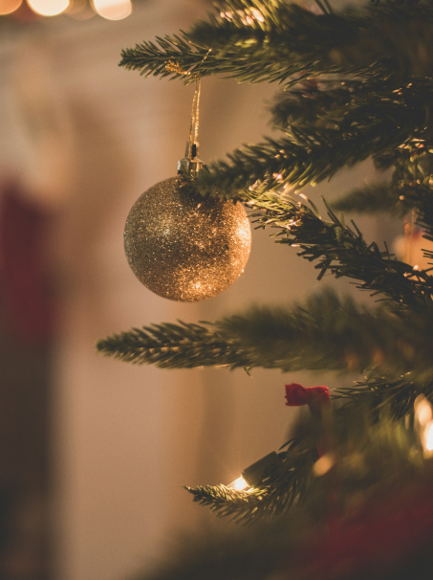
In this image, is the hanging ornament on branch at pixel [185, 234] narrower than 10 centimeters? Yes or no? Yes
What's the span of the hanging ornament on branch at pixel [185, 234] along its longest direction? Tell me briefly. Best guess, 10.2 centimeters.
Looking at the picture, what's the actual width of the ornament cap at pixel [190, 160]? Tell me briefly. Roughly 1.2 centimeters.
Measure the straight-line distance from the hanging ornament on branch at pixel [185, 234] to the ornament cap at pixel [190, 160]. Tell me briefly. It's about 4.3 centimeters.
